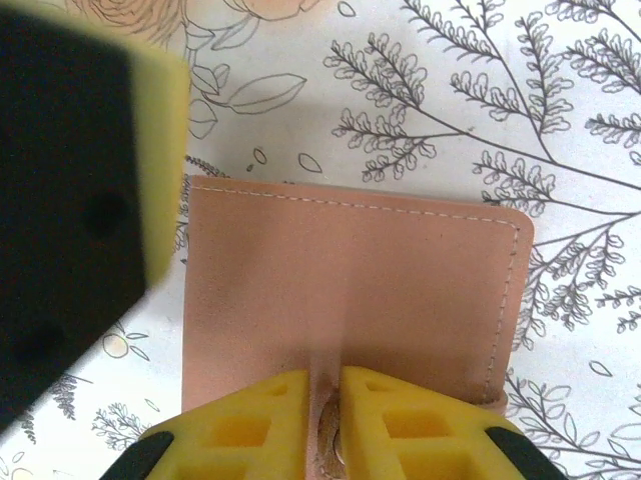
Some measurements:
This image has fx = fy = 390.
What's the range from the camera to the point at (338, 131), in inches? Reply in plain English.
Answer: I'd say 3.8 in.
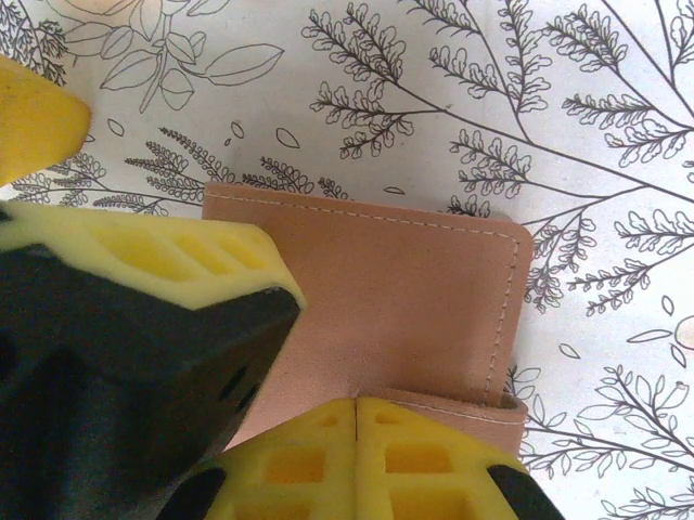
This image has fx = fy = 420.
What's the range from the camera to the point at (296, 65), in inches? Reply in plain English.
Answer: I'd say 4.0 in.
